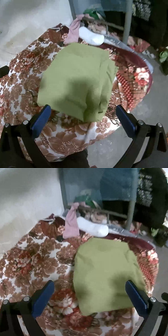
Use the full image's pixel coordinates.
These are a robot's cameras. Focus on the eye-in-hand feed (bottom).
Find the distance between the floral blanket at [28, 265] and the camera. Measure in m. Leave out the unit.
0.643
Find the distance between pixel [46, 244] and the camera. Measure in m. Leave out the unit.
0.790
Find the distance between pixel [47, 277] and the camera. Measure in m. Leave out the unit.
0.554
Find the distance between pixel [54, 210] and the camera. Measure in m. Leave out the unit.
1.001
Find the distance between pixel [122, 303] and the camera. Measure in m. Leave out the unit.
0.269
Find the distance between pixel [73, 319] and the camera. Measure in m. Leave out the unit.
0.345
